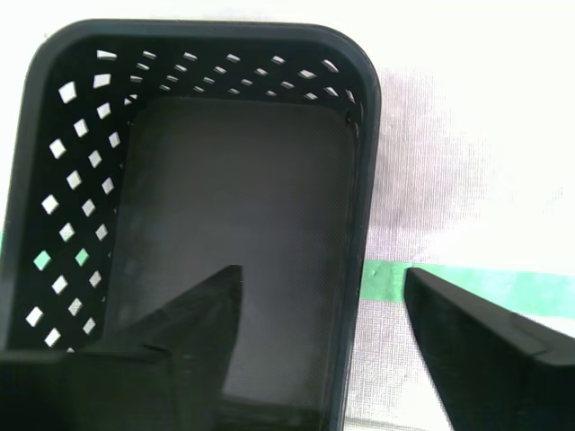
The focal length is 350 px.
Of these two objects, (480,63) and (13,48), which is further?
(13,48)

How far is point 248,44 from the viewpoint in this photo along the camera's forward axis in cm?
12.8

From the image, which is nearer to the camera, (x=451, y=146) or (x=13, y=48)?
(x=451, y=146)

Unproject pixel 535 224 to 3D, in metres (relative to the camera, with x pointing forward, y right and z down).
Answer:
(0.156, 0.110, 0.002)

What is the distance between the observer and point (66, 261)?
0.519 feet

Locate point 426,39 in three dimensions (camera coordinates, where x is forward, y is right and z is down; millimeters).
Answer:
(166, 65, -87)

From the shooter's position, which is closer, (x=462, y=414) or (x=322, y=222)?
(x=462, y=414)

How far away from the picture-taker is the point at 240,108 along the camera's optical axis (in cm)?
17.9

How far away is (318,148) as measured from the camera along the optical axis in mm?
172

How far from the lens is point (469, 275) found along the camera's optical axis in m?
0.160

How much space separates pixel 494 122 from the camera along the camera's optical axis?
0.160m

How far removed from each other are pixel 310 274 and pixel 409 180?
0.215ft

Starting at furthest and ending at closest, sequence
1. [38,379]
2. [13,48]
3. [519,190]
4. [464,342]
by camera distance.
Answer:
[13,48], [519,190], [464,342], [38,379]

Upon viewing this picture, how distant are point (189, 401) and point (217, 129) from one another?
143 millimetres

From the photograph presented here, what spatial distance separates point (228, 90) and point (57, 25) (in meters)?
0.123

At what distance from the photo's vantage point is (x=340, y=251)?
16.9 centimetres

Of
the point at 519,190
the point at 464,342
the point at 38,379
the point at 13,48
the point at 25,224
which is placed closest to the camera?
the point at 38,379

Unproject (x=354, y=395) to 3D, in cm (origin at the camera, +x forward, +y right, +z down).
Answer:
(16.7, 3.0, 8.6)

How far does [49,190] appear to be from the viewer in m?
0.145

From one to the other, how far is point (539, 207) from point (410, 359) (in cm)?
9.2

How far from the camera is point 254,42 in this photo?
0.126 metres

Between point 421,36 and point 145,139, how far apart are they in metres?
0.151
